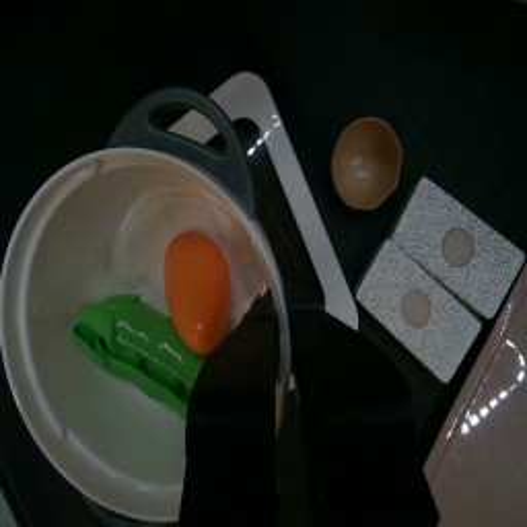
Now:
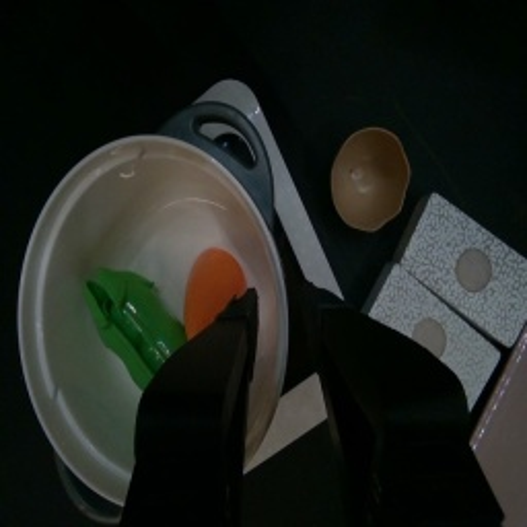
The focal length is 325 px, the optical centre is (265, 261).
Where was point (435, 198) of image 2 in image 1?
[424, 182]
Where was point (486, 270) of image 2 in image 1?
[470, 248]
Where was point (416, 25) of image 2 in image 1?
[414, 30]
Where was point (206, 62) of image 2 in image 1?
[227, 60]
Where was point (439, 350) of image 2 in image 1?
[425, 318]
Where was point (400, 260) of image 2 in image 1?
[391, 235]
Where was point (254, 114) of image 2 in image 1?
[265, 105]
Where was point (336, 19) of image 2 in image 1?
[342, 24]
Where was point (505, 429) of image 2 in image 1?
[486, 397]
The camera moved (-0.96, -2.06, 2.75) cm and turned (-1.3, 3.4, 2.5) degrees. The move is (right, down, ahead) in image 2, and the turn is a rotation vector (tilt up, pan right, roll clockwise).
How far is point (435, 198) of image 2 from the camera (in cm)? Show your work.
Match in image 1: (424, 182)
Lens distortion: small, but non-square pixels can throw off triangulation
Depth ≈ 18.9 cm
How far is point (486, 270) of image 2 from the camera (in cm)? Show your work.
Match in image 1: (470, 248)
Lens distortion: small
Corrected for the turn = (470, 248) rotated by (1.3, -3.4, -2.5) degrees = (443, 233)
Parallax in x = 443 − 486 = -43 px
Pixels from centre = 443 − 265 = 178 px
Depth = (focal length × move right − pixels from centre × move ahead) / parallax = (325 × (-0.96) − 178 × 2.75) / (-43) = (-312 − 489.5) / (-43) = -801.5 / (-43) = 18.6 cm
